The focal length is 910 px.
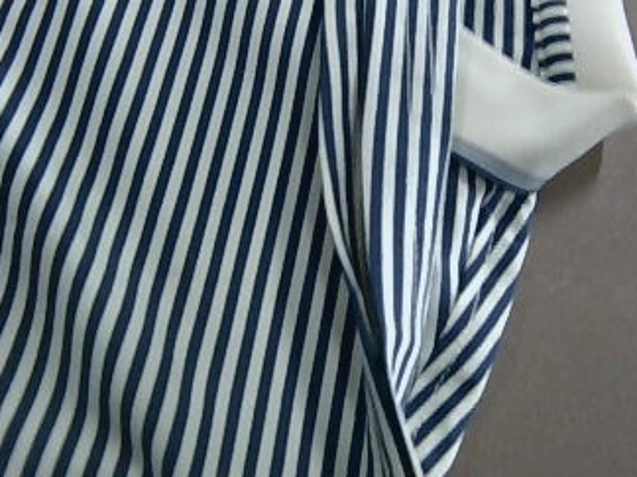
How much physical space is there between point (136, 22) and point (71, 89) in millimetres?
29

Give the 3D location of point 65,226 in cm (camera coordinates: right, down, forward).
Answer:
(-6.3, -0.3, 22.8)

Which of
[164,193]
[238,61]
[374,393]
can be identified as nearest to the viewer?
[374,393]

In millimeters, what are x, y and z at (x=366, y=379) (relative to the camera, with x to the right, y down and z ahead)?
(12, 34, 219)

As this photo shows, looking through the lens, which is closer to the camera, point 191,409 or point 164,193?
point 191,409

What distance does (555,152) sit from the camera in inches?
9.88

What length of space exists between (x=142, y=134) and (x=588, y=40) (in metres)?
0.137

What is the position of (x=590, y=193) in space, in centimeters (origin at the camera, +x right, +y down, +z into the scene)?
(8.0, -1.3, 26.6)

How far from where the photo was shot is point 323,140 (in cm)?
23.8

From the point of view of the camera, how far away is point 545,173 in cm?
25.2

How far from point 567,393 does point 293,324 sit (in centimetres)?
7.5

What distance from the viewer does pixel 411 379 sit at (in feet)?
0.751

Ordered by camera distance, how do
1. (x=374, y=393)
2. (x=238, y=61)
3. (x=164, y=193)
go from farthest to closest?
(x=238, y=61)
(x=164, y=193)
(x=374, y=393)

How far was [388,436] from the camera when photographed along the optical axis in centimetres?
21.1

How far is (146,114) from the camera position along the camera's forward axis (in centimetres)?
24.8

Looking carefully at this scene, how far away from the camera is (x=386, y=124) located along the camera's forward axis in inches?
9.47

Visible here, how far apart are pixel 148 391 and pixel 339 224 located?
61mm

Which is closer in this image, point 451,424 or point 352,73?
point 451,424

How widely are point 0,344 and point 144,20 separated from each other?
0.332ft

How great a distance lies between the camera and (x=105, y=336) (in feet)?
0.717

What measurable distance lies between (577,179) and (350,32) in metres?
0.080

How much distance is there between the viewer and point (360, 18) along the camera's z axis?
0.862 ft
